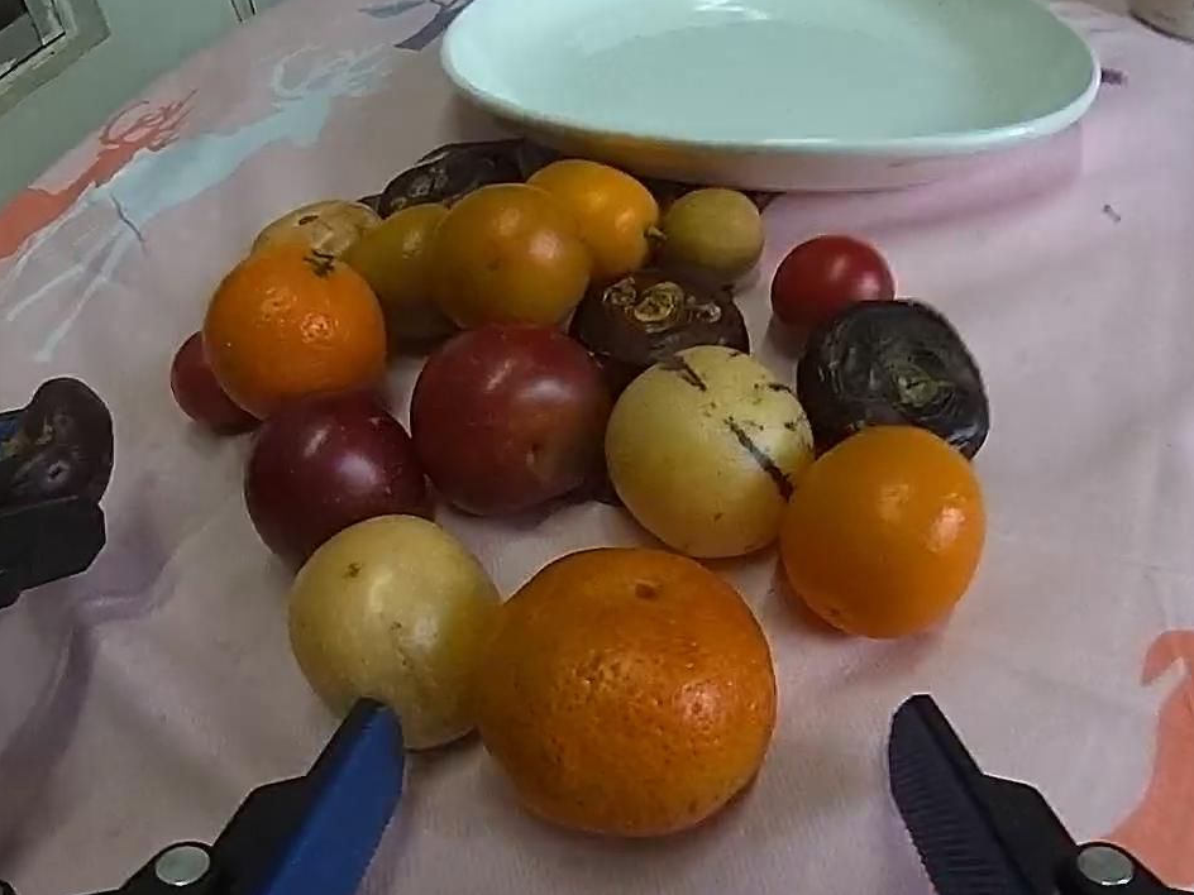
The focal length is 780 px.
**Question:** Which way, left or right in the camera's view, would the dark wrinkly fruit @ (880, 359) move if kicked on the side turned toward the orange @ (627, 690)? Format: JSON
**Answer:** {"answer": "right"}

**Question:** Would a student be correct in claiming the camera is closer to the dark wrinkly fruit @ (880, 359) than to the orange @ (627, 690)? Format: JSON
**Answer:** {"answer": "no"}

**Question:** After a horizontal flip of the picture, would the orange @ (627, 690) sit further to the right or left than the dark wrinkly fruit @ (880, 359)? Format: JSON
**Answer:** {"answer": "right"}

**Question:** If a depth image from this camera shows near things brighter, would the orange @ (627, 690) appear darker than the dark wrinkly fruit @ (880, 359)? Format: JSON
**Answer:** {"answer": "no"}

